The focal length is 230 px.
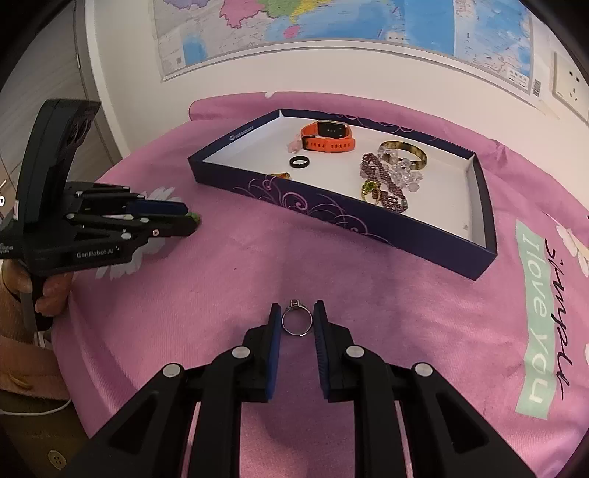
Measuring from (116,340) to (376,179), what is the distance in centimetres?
26.1

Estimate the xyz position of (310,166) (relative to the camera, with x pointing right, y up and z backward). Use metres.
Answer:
(0.016, 0.096, -0.230)

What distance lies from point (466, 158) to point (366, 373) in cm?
28.8

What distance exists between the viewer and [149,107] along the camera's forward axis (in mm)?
612

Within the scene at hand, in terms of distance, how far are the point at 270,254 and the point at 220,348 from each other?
73 millimetres

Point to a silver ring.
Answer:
(296, 322)

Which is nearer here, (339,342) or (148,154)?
(339,342)

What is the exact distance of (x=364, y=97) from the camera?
11.94 inches

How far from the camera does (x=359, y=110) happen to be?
1.009ft

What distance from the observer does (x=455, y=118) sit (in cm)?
23.8

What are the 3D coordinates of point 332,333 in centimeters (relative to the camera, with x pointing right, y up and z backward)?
(1.6, -3.4, -9.2)

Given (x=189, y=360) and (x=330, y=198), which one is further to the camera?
(x=330, y=198)

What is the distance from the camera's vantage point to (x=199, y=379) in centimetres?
6.9

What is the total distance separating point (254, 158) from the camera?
0.831 ft

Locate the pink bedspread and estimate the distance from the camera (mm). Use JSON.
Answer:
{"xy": [405, 313], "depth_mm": 122}

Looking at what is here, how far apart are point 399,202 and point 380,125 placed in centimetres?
14.1

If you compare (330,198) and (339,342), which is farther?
(330,198)

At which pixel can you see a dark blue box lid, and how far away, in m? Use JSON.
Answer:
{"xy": [331, 217], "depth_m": 0.167}

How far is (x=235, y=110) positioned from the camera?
1.382 feet

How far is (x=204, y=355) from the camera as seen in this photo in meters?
0.115
